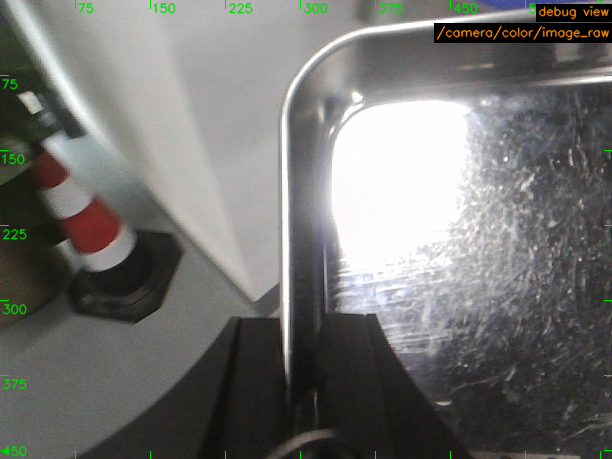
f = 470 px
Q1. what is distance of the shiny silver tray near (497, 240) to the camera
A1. Around 16.2 cm

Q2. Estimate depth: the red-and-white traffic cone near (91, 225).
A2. Around 108.1 cm

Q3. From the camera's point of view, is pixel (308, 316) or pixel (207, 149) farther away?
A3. Pixel (207, 149)

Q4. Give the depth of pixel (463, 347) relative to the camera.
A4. Around 15.4 cm

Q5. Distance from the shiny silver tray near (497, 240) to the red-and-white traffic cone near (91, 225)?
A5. Around 106.2 cm

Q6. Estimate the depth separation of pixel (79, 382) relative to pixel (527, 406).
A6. Around 96.7 cm

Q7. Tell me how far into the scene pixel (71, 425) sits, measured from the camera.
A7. Around 105.3 cm

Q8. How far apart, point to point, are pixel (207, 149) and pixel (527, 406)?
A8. Around 63.9 cm

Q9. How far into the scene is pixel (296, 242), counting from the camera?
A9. Around 14.1 cm

